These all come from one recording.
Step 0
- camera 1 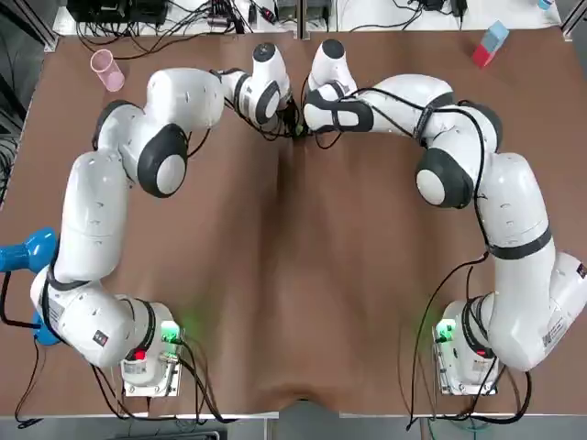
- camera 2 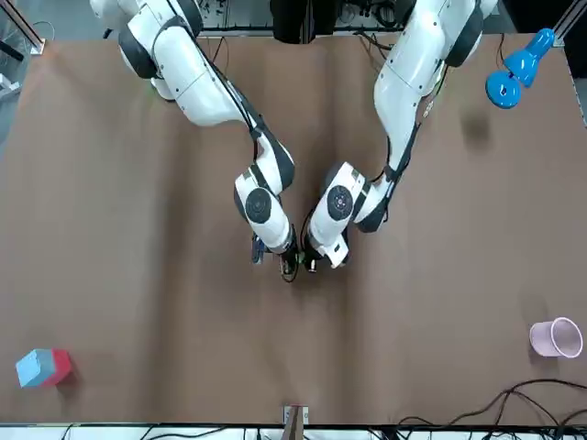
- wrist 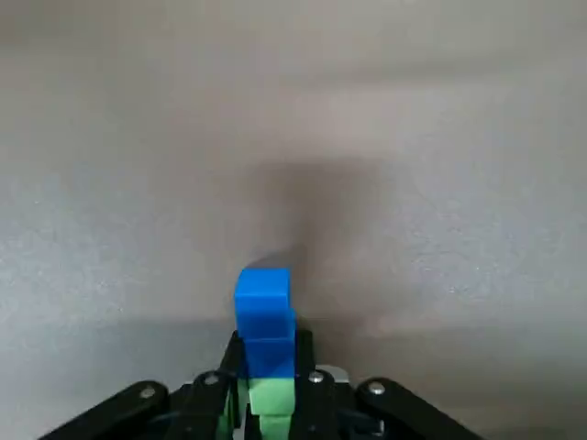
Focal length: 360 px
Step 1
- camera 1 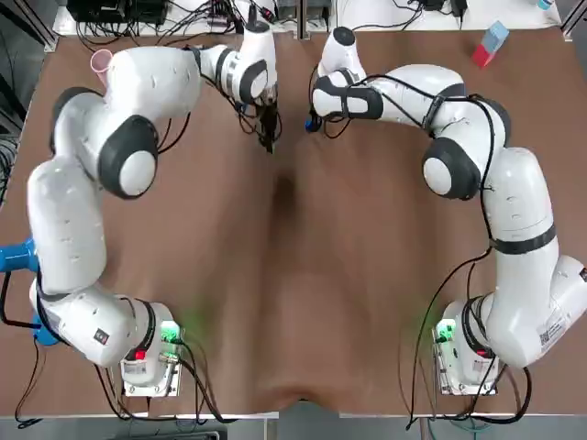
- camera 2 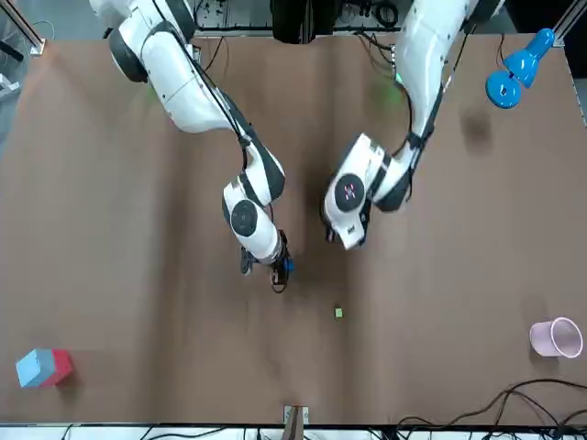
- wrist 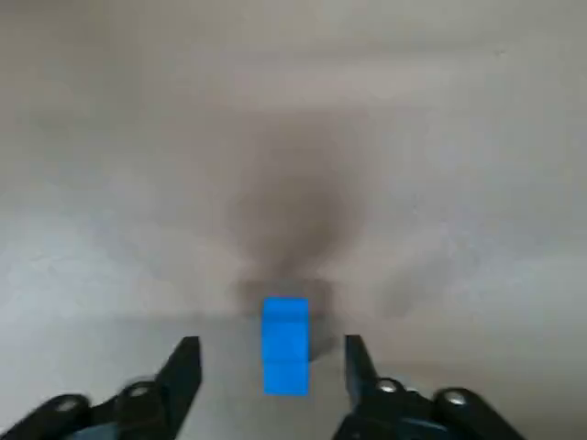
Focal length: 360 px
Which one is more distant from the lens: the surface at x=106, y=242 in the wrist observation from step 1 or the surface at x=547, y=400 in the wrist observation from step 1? The surface at x=547, y=400 in the wrist observation from step 1
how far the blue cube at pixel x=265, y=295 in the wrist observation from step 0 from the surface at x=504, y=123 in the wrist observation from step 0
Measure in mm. About 102 millimeters
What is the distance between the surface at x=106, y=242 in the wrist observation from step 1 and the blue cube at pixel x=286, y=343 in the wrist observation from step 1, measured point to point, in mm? About 91 millimeters
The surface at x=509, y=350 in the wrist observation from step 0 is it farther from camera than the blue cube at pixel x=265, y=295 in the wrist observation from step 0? Yes
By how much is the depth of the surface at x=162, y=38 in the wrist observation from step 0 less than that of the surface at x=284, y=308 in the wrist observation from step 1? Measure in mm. 24 millimeters
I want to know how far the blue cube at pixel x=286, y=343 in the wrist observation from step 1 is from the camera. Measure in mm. About 137 millimeters
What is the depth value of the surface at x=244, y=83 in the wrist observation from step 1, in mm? About 133 millimeters
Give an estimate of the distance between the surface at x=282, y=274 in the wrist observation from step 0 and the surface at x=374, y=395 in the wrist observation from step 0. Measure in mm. About 51 millimeters
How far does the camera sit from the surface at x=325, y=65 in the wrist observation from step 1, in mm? About 130 millimeters
